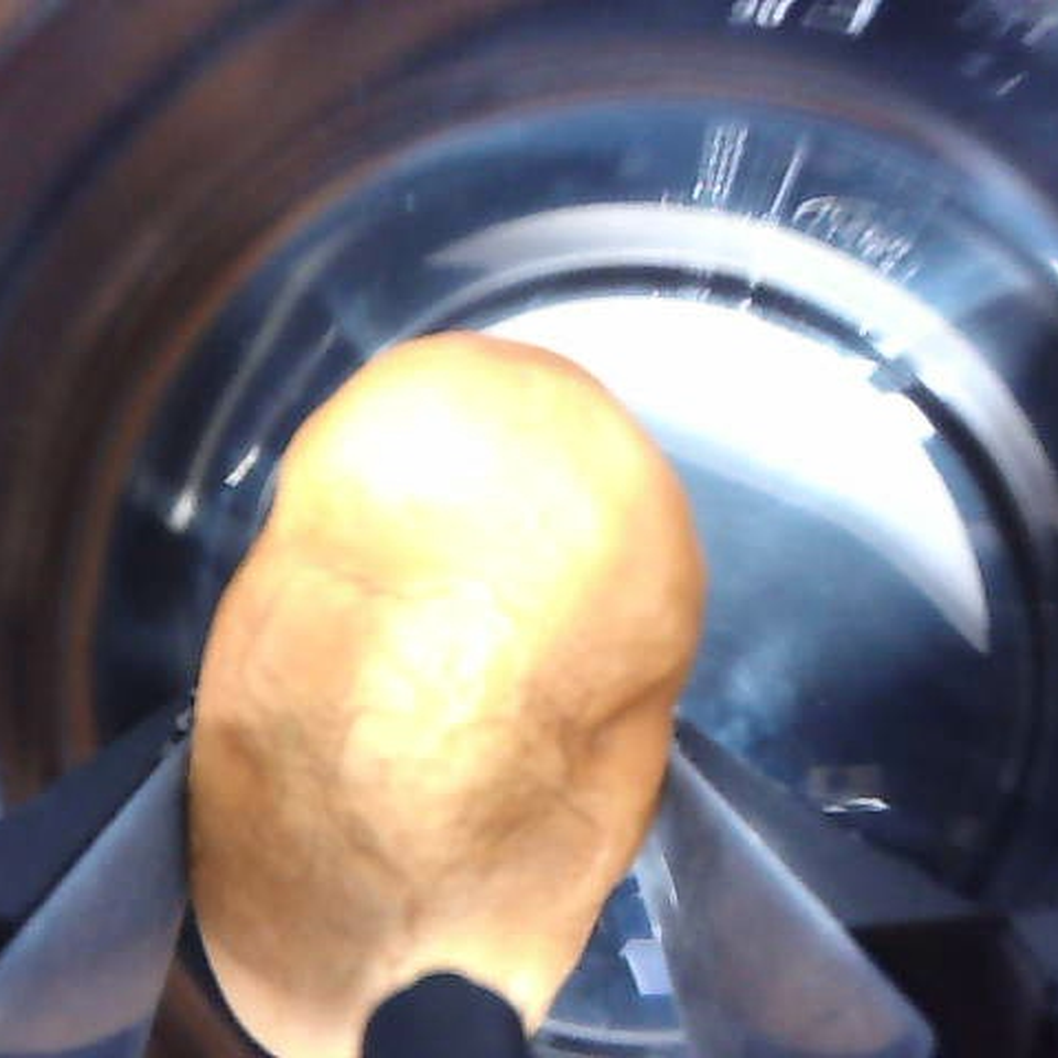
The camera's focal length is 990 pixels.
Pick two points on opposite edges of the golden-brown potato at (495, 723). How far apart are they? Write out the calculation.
Real size: about 4.8 cm
Edges: (206, 653), (667, 765)
Apparent size = sqrt((667 - 206)^2 + (765 - 653)^2) = 474 px
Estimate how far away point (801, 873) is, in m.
0.08
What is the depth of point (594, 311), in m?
0.18
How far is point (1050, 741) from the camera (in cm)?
16.5
